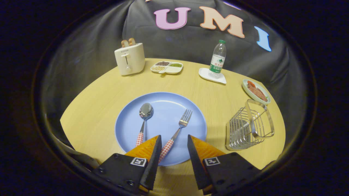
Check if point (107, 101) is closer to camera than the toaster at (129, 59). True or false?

true

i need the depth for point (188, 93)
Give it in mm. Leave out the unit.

309

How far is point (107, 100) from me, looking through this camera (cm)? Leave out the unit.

27.3

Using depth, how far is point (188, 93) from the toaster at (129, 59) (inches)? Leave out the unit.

12.7

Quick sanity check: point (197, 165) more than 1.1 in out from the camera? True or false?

true

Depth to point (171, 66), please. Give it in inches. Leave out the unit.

17.2

